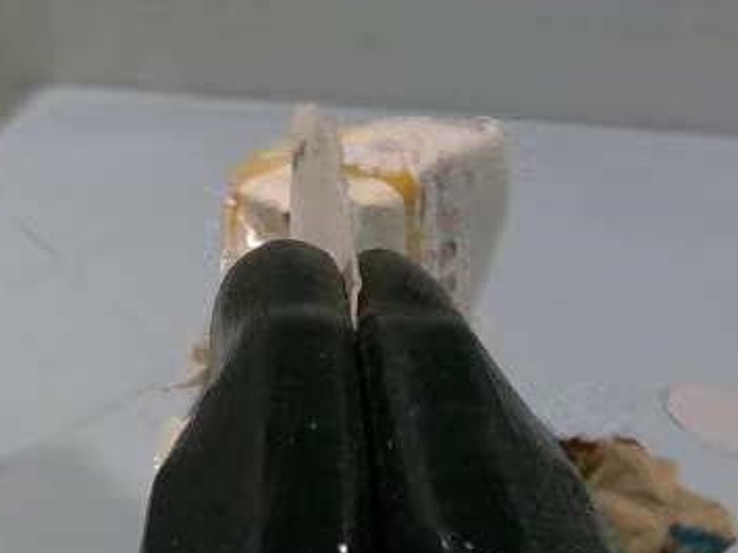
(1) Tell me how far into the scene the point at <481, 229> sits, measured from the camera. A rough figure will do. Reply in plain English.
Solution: The point at <481, 229> sits about 7 in away.
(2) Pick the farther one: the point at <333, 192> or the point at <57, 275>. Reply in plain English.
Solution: The point at <57, 275> is more distant.
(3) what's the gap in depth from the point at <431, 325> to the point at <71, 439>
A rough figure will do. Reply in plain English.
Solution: Looks like 8 in.
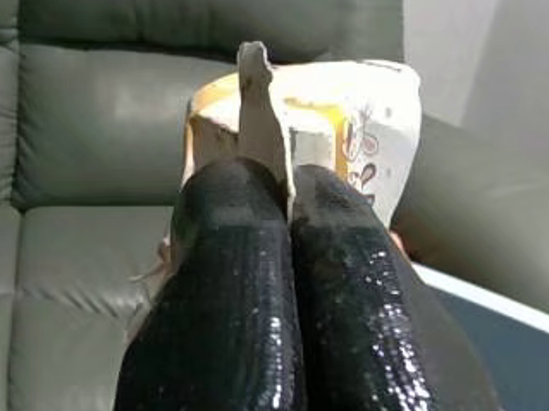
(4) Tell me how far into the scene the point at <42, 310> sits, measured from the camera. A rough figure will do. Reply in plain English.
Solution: The point at <42, 310> sits about 31 in away.
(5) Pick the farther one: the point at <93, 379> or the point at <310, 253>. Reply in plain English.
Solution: The point at <93, 379> is more distant.
